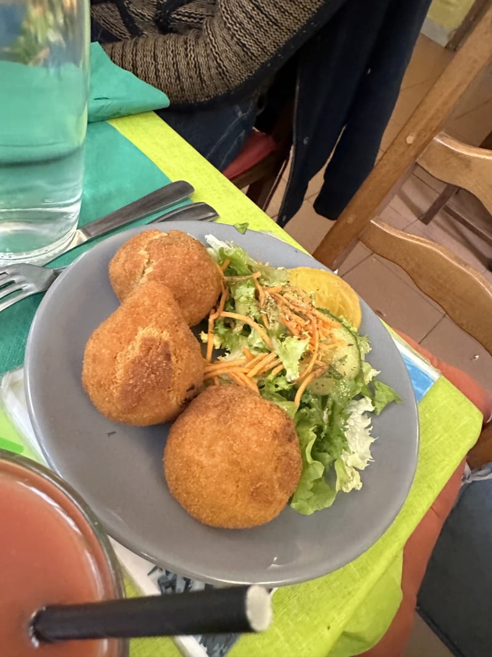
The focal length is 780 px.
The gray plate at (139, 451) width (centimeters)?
23.7 cm
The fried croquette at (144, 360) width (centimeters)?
7.3 cm
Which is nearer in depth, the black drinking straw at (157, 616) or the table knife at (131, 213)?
The black drinking straw
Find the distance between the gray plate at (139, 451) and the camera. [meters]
0.478 m
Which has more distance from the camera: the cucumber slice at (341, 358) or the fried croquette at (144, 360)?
The cucumber slice
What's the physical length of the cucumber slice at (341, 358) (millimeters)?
47 mm
